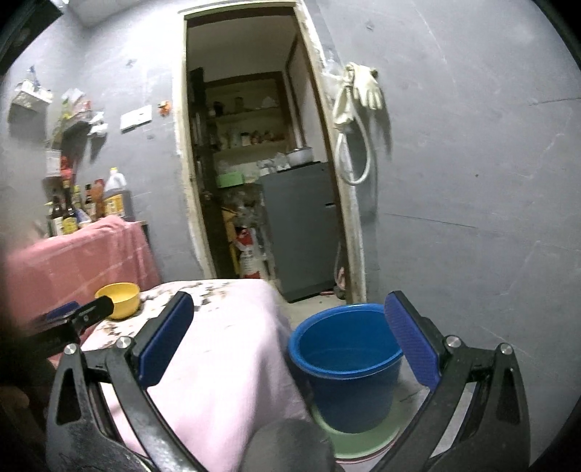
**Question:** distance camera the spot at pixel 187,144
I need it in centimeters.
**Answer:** The depth is 88.9 cm.

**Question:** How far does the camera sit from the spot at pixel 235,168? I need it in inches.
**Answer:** It's about 86.3 in away.

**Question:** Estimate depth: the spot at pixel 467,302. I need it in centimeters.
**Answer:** The camera is 49.9 cm from the spot at pixel 467,302.

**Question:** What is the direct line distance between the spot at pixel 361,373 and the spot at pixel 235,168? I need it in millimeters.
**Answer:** Around 2182 mm, point to point.

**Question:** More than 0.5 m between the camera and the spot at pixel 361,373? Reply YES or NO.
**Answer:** NO.

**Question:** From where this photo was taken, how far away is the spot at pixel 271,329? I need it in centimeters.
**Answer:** The depth is 37.7 cm.

